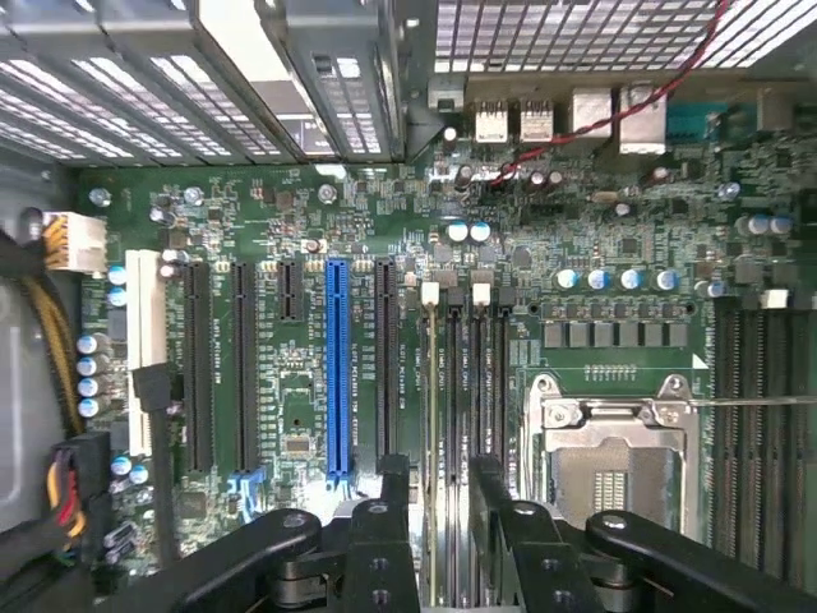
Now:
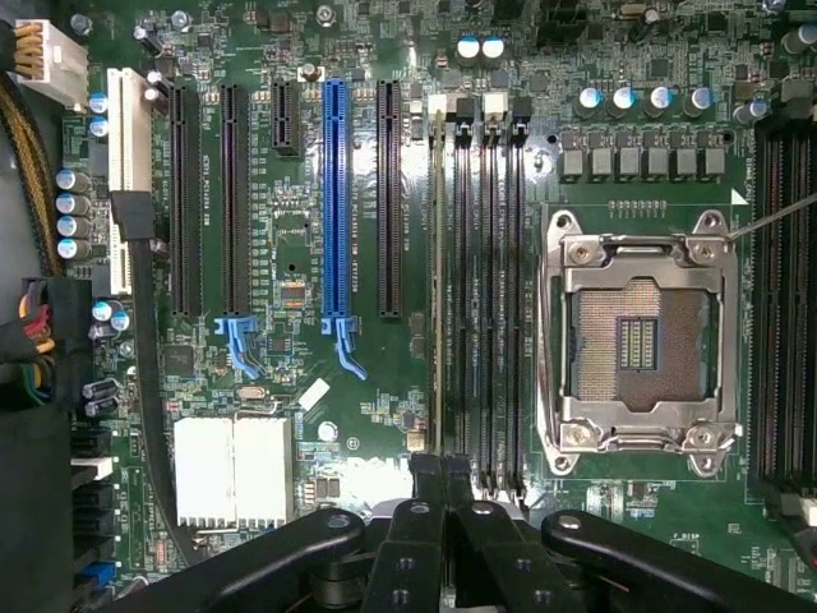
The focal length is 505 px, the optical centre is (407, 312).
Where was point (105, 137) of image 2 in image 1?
[123, 307]
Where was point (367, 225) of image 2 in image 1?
[366, 385]
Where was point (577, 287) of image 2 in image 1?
[556, 447]
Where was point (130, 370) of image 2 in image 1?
[147, 514]
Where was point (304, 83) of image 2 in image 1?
[307, 255]
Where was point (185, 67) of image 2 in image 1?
[197, 237]
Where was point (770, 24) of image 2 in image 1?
[726, 209]
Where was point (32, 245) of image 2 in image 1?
[56, 405]
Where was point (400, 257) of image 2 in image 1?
[396, 414]
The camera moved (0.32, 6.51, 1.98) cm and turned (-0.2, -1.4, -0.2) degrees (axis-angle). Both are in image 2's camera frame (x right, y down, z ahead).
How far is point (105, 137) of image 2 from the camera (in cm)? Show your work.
Match in image 1: (123, 307)
Lens distortion: small
Corrected for the turn = (123, 307) rotated by (0.2, 1.4, 0.2) degrees = (139, 304)
Shift in y = 304 - 137 = 167 px
Pixels from centre = 304 - 312 = -8 px
Depth = (focal length · move down - pixels from centre · move ahead) / shift = (505 · 6.51 - (-8) · 1.98) / 167 = (3287.55 - (-15.84)) / 167 = 3303.39 / 167 = 19.8 cm
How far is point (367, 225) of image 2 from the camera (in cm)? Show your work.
Match in image 1: (366, 385)
Lens distortion: small
Corrected for the turn = (366, 385) rotated by (0.2, 1.4, 0.2) degrees = (378, 383)
Shift in y = 383 - 225 = 158 px
Pixels from centre = 383 - 312 = 71 px
Depth = (focal length · move down - pixels from centre · move ahead) / shift = (505 · 6.51 - 71 · 1.98) / 158 = (3287.55 - 140.58) / 158 = 3146.97 / 158 = 19.9 cm
